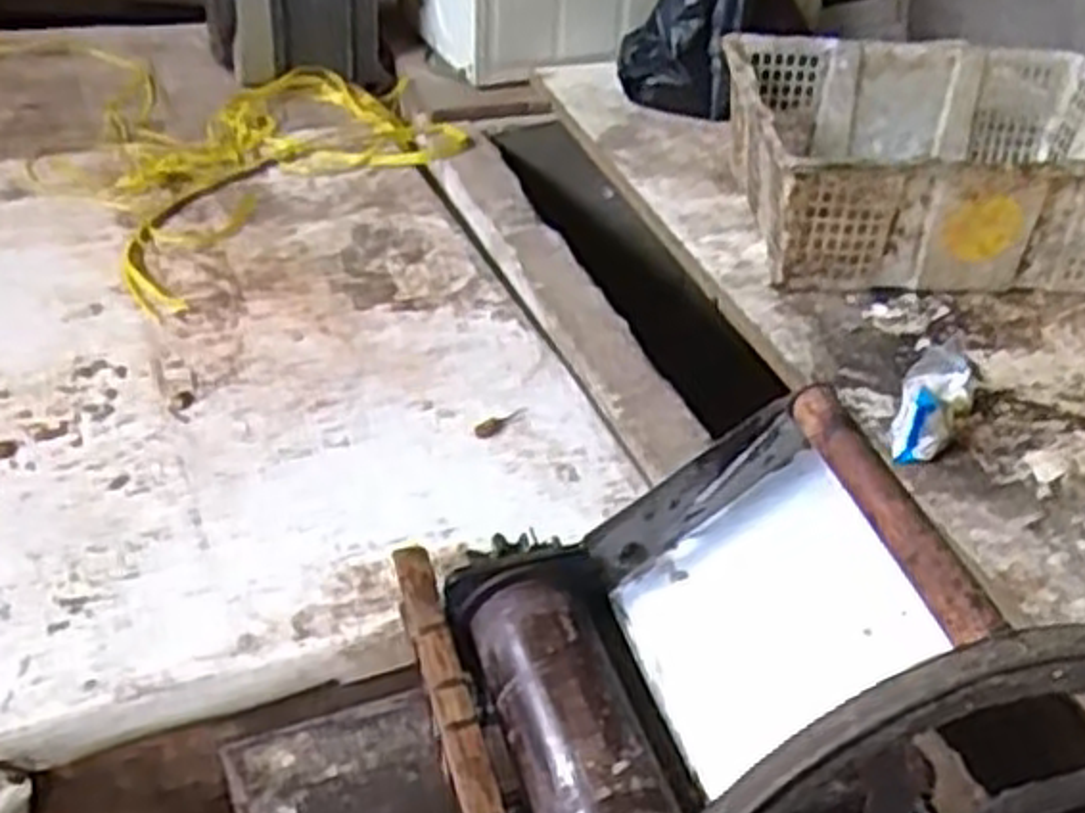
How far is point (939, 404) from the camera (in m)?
1.047
